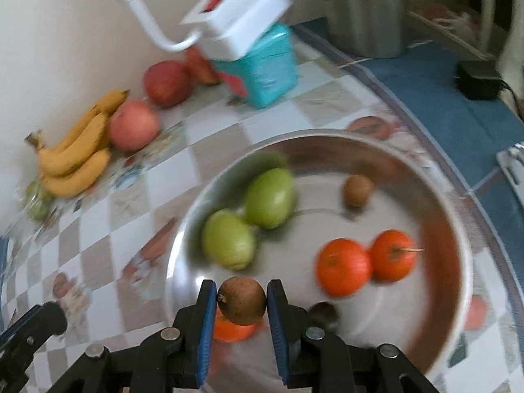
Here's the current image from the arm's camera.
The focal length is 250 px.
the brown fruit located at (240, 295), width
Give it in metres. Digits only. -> 0.024
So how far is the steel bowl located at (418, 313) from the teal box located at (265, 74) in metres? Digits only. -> 0.262
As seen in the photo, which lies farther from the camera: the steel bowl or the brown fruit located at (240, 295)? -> steel bowl
